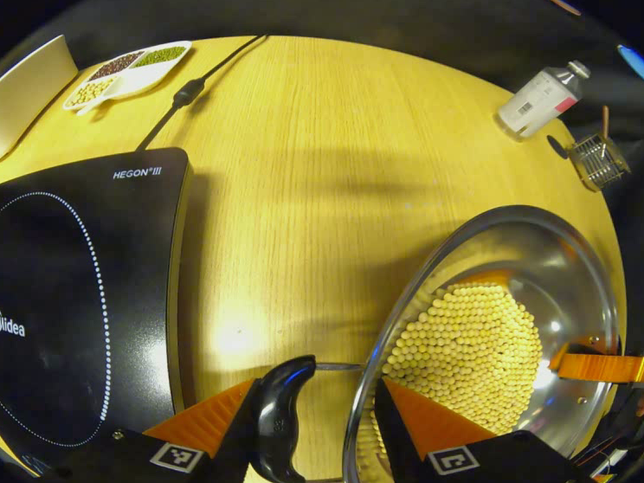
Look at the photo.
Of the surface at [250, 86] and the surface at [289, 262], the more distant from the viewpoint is the surface at [250, 86].
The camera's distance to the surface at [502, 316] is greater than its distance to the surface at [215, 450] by five inches.
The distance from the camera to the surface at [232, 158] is eight inches.
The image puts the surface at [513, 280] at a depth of seven inches.
